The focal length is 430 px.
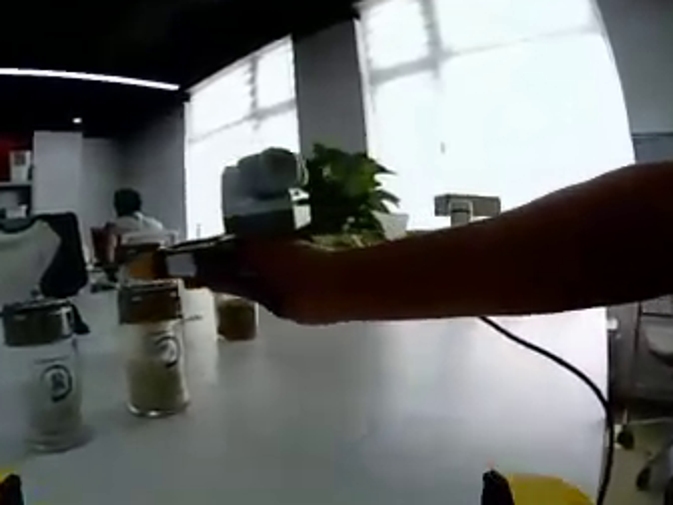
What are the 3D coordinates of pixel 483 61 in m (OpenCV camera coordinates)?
(0.951, -1.183, 2.323)

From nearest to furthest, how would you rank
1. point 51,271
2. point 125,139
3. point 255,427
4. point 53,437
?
point 53,437
point 255,427
point 51,271
point 125,139

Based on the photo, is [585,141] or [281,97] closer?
[585,141]

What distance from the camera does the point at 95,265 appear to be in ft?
8.906

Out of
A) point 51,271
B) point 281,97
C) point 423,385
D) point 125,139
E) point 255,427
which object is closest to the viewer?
point 255,427

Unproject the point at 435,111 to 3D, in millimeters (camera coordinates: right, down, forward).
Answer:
(657, -902, 2559)

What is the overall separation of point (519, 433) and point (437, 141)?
253.8 cm

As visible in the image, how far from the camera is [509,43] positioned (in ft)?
7.220

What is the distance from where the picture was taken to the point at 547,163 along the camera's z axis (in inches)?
84.30

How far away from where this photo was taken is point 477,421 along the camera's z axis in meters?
0.241

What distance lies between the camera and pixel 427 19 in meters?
2.517

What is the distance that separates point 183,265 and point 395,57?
9.134ft

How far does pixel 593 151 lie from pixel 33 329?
2460 millimetres

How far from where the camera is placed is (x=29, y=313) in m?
0.181

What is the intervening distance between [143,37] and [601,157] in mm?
3741

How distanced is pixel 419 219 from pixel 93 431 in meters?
2.572

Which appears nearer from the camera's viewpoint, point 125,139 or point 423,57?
point 423,57

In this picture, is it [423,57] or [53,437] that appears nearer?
[53,437]

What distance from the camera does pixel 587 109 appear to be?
1.954 m

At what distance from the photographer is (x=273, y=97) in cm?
343.8

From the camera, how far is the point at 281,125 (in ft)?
11.099

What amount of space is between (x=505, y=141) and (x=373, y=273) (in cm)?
231.3

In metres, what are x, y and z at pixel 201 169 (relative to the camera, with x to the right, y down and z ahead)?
(-1.350, -0.870, 4.096)
